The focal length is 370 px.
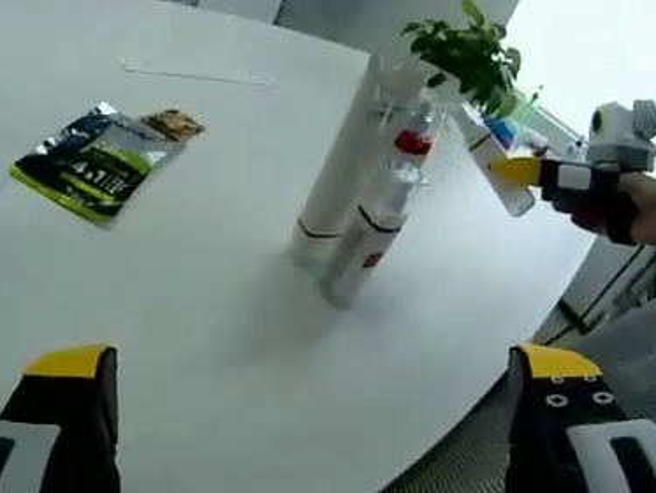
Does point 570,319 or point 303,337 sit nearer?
point 303,337

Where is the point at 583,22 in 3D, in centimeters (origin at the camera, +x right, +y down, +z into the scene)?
(171.6, -136.4, 167.8)

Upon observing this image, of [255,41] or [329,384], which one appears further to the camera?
[255,41]

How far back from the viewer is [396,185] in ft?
0.789

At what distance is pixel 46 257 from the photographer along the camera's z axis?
0.204 m

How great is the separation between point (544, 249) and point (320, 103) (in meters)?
0.497

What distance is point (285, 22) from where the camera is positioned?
3433mm

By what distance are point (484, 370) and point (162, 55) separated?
25.79 inches

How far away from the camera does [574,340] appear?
77.74 inches

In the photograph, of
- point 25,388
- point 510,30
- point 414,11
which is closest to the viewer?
point 25,388

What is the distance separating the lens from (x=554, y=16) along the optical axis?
180.3cm

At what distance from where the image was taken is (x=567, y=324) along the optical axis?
209.4 cm

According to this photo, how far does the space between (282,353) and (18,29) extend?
2.239ft

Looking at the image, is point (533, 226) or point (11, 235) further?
point (533, 226)

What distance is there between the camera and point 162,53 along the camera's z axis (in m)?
0.540

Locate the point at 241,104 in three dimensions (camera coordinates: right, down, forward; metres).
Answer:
(-0.127, -0.205, 0.507)

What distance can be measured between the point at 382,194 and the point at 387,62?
0.087 m

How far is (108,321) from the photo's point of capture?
20.1 cm

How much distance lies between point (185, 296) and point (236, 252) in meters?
0.065

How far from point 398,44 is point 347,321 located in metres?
2.946

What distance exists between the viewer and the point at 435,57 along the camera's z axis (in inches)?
36.78

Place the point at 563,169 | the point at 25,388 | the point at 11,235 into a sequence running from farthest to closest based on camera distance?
the point at 563,169 → the point at 11,235 → the point at 25,388

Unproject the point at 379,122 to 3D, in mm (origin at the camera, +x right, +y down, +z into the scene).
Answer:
(35, -84, 243)
